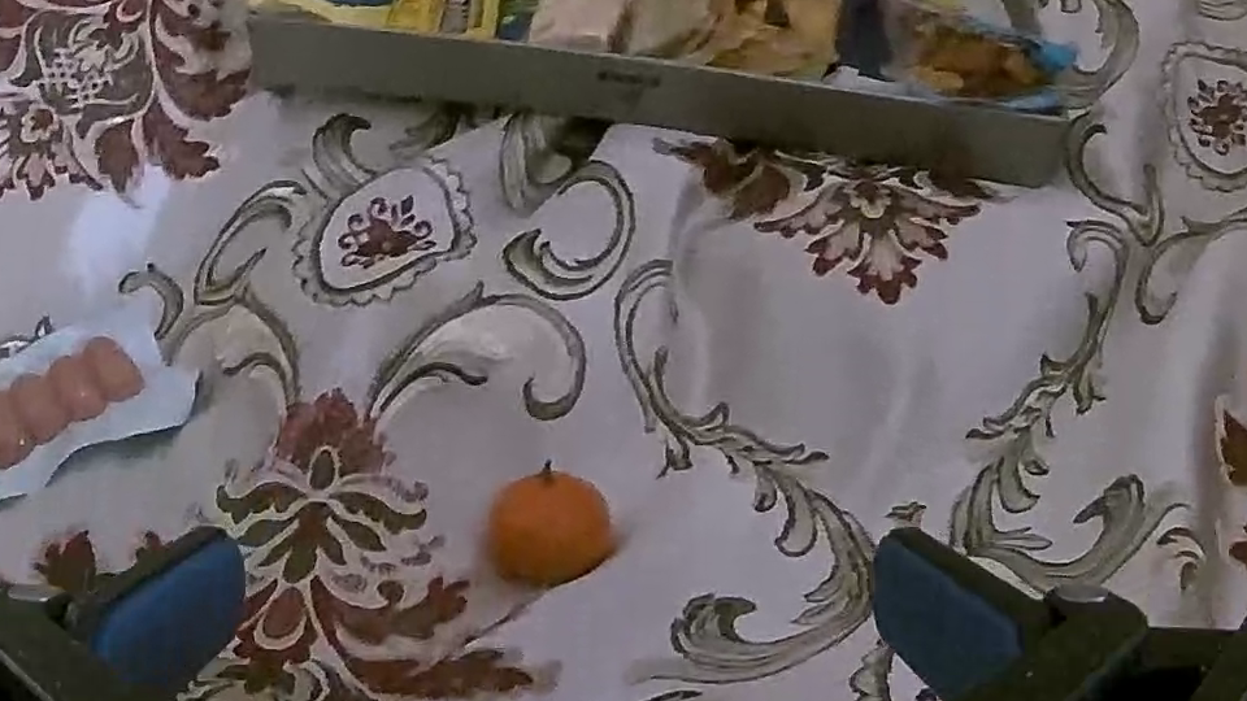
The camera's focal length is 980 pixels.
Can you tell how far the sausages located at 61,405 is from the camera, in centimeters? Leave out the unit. 30.6
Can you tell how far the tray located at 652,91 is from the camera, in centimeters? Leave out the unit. 38.0
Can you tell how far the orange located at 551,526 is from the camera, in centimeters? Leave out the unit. 27.8
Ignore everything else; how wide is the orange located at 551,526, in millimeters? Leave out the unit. 39
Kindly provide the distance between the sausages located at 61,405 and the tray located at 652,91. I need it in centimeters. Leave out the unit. 25.3
